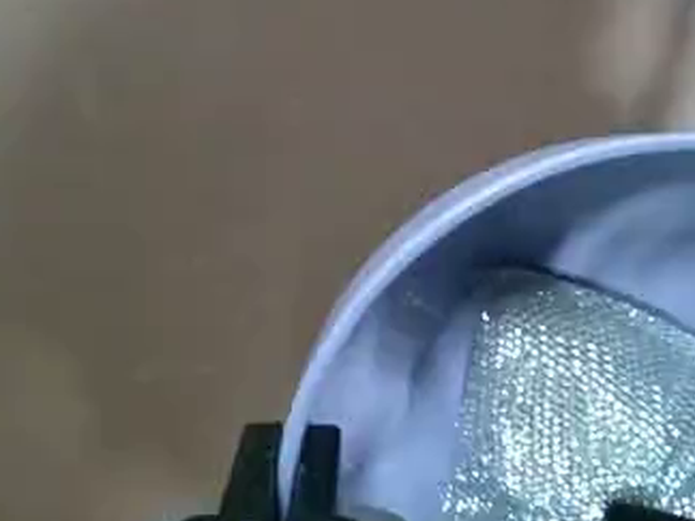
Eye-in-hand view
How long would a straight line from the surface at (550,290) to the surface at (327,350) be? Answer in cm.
6.5 cm

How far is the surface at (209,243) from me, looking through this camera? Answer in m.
0.184 m

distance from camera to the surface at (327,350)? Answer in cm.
13.0 cm

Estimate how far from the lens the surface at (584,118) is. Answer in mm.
183 mm

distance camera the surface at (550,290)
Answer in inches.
6.9 in

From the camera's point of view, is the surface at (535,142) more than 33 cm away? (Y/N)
N

